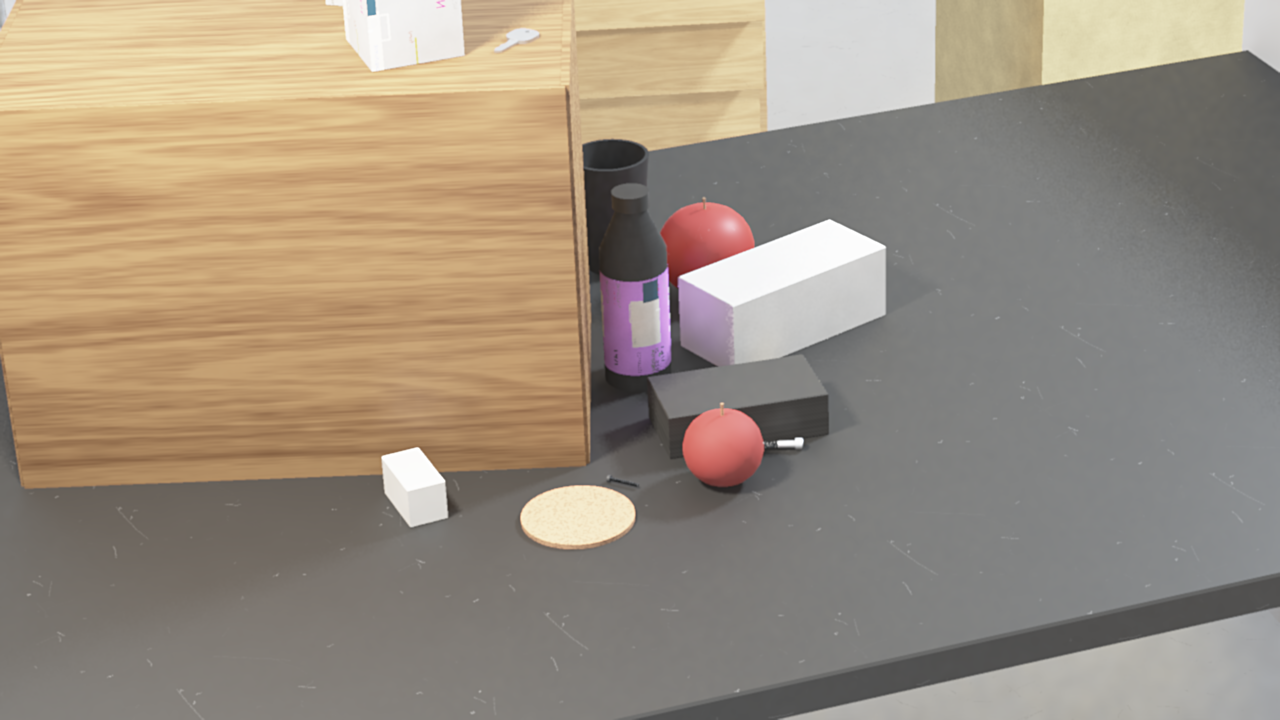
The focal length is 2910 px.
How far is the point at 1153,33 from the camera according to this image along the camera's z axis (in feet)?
12.285

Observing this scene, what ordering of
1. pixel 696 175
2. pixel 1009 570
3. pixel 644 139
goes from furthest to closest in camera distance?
pixel 644 139 → pixel 696 175 → pixel 1009 570

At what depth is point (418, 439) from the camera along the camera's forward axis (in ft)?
7.360

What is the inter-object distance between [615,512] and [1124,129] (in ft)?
2.766

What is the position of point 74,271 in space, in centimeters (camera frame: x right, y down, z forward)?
(-42.3, -6.6, 217.2)

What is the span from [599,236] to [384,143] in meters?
0.433

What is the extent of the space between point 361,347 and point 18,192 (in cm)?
27.9

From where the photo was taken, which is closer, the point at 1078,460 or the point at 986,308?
the point at 1078,460

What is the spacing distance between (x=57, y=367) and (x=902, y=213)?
0.818m

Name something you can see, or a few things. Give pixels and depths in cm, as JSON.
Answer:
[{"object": "coaster", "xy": [578, 517], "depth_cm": 218.0}, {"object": "box", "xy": [783, 295], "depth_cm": 237.7}]

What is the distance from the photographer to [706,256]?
2460 millimetres

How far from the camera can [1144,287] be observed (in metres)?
2.490

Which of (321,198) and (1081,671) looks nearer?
(321,198)

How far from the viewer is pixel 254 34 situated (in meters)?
2.227

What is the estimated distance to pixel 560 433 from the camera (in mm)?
2242

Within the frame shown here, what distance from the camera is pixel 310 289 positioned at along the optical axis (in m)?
2.182

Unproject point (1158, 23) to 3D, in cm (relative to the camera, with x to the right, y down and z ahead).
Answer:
(66.7, -43.3, 374.0)

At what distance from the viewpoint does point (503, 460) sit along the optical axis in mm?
2253
